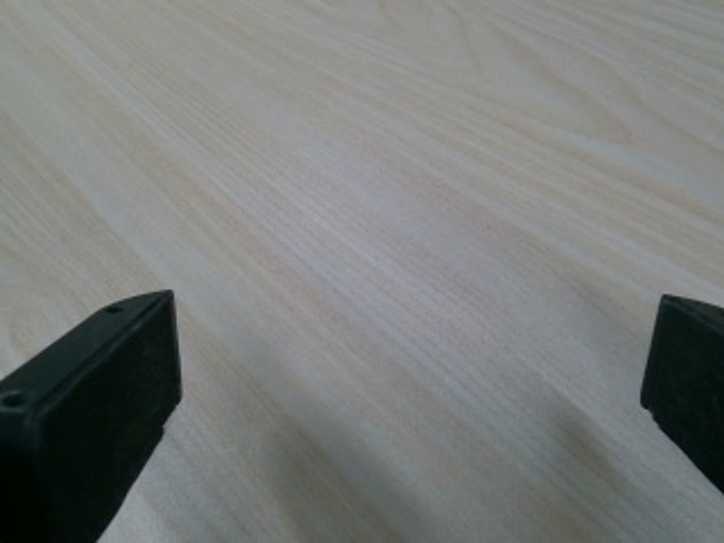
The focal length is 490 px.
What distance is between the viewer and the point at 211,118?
0.571 feet

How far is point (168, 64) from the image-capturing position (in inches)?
7.54

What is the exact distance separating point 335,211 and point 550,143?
72mm

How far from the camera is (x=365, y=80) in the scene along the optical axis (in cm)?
17.8

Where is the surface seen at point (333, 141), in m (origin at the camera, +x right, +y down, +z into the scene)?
(-0.009, -0.043, 0.164)

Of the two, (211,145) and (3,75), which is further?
(3,75)

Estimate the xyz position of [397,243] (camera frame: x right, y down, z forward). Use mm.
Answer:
(10, -8, 142)

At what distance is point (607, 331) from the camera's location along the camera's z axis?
0.405 ft

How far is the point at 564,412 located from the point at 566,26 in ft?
0.482

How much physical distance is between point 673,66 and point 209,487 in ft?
0.640

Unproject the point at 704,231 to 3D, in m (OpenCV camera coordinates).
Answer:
(0.095, -0.011, 0.135)

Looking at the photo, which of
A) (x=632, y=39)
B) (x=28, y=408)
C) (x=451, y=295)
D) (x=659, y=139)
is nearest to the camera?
(x=28, y=408)

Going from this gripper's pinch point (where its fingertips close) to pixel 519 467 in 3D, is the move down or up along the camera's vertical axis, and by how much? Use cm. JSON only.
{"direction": "down", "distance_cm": 3.7}

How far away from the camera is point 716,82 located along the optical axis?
6.43 inches

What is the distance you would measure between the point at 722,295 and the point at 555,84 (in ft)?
0.285

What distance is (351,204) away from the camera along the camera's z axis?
150 mm

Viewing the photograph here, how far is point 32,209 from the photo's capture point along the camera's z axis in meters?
0.160

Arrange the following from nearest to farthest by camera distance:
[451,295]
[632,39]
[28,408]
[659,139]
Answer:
[28,408] < [451,295] < [659,139] < [632,39]

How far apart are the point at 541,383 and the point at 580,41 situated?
132 millimetres

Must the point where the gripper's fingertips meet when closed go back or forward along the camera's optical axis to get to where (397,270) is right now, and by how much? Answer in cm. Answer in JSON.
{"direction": "forward", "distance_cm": 2.5}

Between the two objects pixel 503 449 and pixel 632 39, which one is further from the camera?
pixel 632 39

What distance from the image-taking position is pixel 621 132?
0.513ft

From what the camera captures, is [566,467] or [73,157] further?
[73,157]

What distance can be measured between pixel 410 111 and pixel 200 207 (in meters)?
0.077

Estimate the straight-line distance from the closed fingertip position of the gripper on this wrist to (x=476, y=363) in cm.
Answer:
2.8

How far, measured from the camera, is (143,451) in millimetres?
78

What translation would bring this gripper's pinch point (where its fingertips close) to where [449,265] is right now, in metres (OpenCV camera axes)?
(0.016, -0.008, 0.025)
